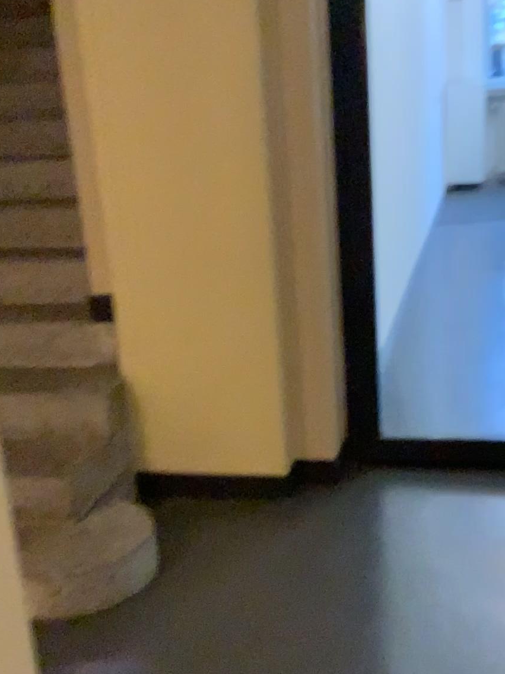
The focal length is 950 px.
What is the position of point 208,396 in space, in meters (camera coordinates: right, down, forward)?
(-0.15, 0.20, 3.21)

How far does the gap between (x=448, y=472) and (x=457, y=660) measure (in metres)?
1.11

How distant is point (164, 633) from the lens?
8.32ft

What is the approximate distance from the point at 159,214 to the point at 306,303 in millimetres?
570

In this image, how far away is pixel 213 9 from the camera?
111 inches

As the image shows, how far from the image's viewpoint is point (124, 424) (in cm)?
315

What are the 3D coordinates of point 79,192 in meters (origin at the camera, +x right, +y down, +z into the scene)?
(-0.57, -0.48, 3.20)

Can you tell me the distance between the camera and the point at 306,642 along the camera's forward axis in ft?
8.03

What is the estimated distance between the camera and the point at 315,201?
10.2 feet

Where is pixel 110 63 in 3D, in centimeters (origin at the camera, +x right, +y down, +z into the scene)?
(-43, -84, 298)

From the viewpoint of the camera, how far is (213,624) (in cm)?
256

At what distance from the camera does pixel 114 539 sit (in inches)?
109

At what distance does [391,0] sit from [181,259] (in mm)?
1066

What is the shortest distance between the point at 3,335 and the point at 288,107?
1293 millimetres

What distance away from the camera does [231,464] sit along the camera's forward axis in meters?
3.27

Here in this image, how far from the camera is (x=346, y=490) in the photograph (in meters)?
3.31
